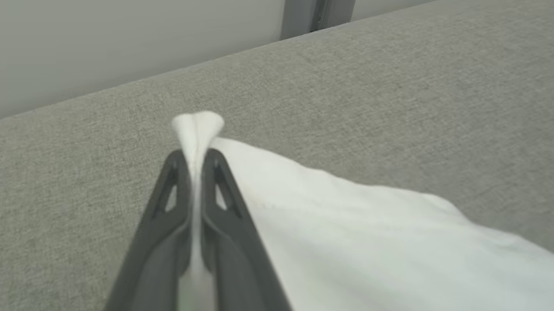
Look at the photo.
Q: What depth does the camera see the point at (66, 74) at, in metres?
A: 0.477m
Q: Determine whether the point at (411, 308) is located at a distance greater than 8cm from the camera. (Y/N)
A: Y
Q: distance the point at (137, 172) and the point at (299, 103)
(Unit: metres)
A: 0.093m
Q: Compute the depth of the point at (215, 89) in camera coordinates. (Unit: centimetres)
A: 21.5cm
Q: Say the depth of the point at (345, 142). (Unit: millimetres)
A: 192mm
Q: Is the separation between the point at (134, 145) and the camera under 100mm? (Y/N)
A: N
